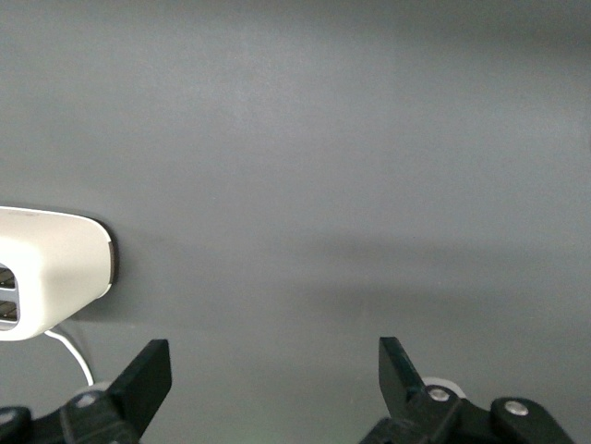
Prompt: Judge whether the spot at (283, 314) lies more than 0.8 m away from the camera.
Response: No

Prompt: How far into the scene is the spot at (138, 179), counting from the camera?
Response: 0.543 m

Prompt: I want to know how far the spot at (429, 184) is from the camera.
Response: 0.523 m

Prompt: Find the distance between the spot at (34, 49) and the camera.
Response: 0.511 m

Prompt: Looking at this photo, what's the depth of the spot at (508, 289)?
Response: 0.550 m

